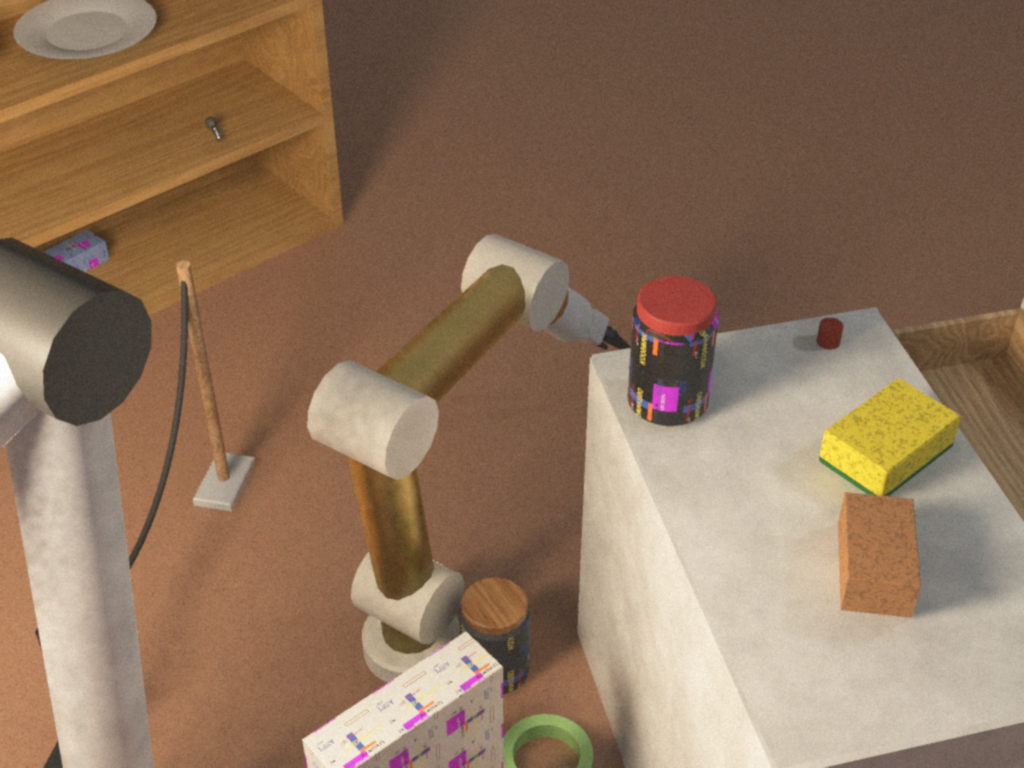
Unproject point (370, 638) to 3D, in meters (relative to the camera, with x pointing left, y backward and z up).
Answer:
(0.169, -1.729, -0.303)

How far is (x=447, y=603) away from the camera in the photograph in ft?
5.496

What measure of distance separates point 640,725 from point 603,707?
0.170 metres

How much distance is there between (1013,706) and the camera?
116.3 cm

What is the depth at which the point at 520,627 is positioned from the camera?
164.5 cm

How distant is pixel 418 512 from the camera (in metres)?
1.555

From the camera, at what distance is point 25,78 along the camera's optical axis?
6.385 feet

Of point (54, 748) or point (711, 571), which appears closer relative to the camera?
point (711, 571)

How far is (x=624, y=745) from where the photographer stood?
1624 millimetres

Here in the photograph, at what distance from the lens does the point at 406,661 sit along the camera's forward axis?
5.591ft

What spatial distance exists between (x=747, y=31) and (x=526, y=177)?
26.77 inches

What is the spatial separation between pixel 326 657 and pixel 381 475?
0.373m

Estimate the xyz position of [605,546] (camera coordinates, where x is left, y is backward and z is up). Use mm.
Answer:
(-100, -1552, -174)

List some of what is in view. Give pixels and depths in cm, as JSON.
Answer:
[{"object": "sponge", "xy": [889, 439], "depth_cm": 133.3}]

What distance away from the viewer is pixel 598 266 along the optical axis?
7.628 feet

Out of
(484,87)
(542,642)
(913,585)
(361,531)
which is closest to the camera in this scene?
(913,585)

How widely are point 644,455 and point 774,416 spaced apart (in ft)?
0.462
